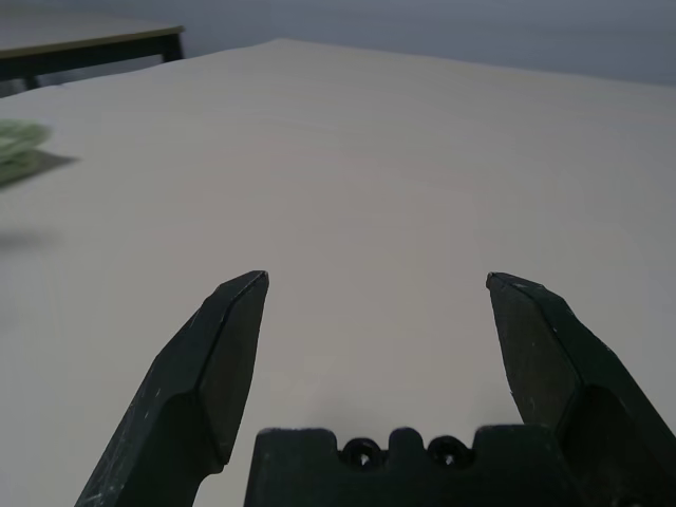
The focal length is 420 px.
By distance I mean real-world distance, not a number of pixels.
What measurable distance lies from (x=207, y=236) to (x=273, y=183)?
101mm

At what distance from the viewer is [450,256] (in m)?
0.284

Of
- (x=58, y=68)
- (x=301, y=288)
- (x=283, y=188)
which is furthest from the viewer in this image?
(x=58, y=68)

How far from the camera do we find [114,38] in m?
1.188

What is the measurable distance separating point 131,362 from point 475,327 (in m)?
0.178

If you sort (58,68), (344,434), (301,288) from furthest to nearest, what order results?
(58,68) → (301,288) → (344,434)

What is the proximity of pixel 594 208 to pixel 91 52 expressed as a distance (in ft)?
4.309

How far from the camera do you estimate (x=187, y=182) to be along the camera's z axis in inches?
14.87

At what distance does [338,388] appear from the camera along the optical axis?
191 mm

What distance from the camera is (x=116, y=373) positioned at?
0.196 m

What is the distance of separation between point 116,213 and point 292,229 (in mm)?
142

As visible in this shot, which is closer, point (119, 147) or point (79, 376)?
point (79, 376)

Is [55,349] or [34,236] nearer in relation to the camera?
[55,349]

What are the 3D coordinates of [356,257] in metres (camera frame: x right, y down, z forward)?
(0.016, 0.002, 0.280)

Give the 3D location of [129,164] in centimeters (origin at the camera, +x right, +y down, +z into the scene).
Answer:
(-20.2, -9.0, 41.2)

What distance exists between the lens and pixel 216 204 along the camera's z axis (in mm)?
342

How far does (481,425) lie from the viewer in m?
0.176

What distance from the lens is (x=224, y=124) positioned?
52.5cm

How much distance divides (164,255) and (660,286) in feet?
1.049

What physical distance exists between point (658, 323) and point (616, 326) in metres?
0.026

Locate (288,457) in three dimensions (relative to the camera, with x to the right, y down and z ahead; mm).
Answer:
(-6, 29, 59)

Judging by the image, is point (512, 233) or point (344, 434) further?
point (512, 233)

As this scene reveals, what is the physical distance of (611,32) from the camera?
65.9cm
